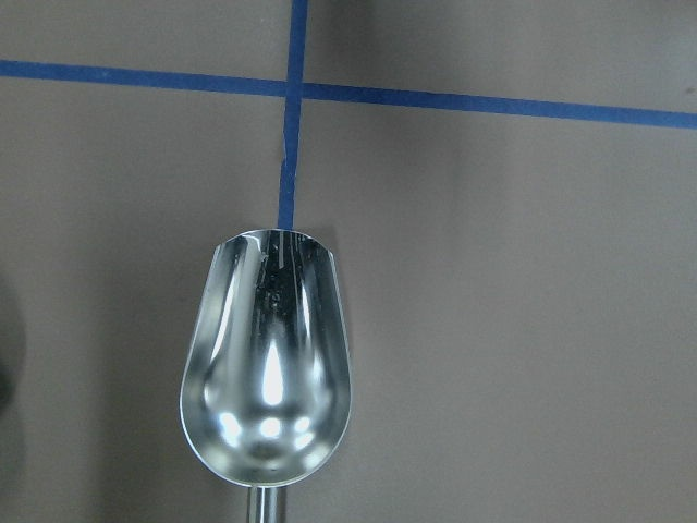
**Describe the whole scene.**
An empty, shiny metal scoop lies on a plain greyish-brown surface with its handle running off the bottom of the picture. Two blue lines cross on the surface above it, and part of a dark, rounded shape shows at the left edge.

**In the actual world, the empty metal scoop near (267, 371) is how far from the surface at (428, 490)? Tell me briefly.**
13.9 cm

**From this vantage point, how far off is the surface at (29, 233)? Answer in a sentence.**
It's 31.6 cm away.

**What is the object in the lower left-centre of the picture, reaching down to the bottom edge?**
A shiny metal scoop

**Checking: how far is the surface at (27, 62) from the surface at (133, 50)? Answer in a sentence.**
I get 6.6 cm.

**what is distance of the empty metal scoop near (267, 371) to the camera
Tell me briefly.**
29.4 cm from the camera.

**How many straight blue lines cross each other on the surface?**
There are two blue lines.

